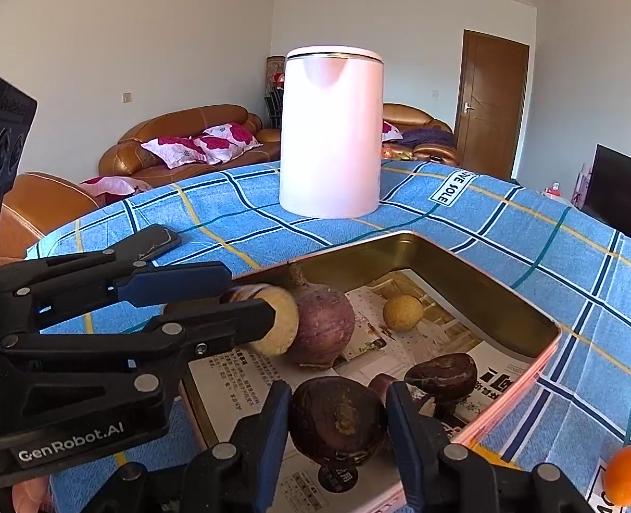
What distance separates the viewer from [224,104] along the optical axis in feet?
10.26

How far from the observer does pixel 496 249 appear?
1.066ft

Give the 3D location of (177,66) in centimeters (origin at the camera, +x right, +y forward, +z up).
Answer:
(-141.2, 263.5, 199.4)

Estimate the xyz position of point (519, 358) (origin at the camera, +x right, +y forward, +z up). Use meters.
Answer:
(0.139, 0.177, -0.065)

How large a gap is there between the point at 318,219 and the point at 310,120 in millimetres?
123

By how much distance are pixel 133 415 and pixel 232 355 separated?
0.434ft

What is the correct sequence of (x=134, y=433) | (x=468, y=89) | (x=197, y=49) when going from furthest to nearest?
(x=468, y=89)
(x=197, y=49)
(x=134, y=433)

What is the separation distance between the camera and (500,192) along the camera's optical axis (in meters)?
0.38

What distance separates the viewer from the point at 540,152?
2816 millimetres

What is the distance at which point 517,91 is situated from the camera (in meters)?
3.17

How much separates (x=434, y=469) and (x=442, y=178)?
1.425 feet

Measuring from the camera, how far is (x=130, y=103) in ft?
7.56

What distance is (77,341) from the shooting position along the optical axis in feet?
0.25

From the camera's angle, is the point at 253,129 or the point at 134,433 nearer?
the point at 134,433

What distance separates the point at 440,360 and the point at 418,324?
61 millimetres

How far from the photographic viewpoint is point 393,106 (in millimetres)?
3483

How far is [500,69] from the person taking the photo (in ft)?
10.23

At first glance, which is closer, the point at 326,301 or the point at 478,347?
the point at 326,301

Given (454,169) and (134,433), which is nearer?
(134,433)

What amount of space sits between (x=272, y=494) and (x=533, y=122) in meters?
4.37

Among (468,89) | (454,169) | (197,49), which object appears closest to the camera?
(454,169)

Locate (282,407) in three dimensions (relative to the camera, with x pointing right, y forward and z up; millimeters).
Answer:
(-11, 98, -50)

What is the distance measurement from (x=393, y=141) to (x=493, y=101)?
1676 millimetres
